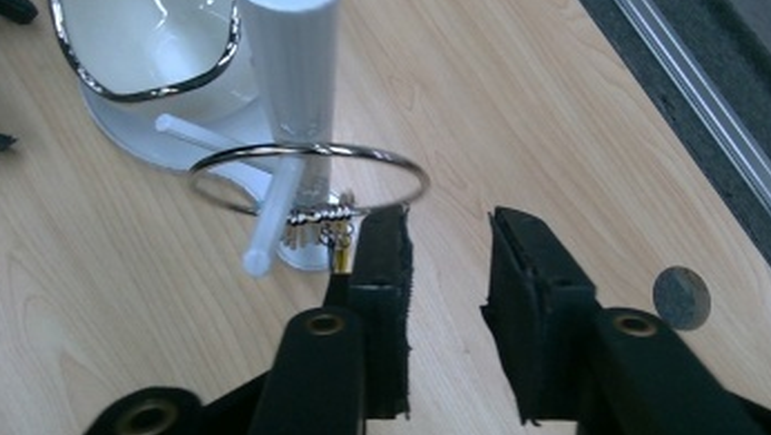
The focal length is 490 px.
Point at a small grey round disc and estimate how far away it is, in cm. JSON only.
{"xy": [682, 295], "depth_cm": 37.8}
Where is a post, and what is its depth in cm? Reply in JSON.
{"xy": [286, 50], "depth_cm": 9.7}
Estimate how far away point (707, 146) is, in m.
1.09
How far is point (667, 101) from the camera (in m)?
1.10
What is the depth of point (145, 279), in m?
0.31
